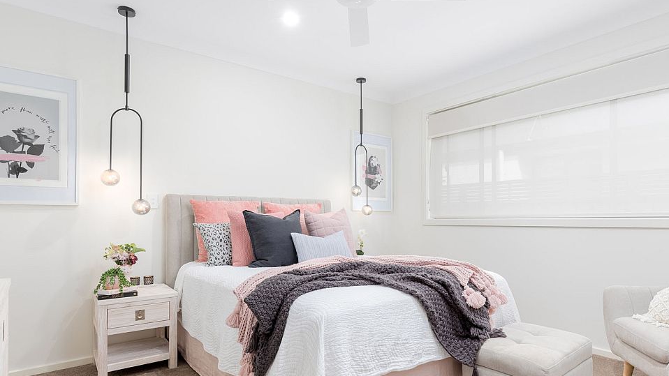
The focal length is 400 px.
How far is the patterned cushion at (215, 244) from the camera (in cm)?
308.4
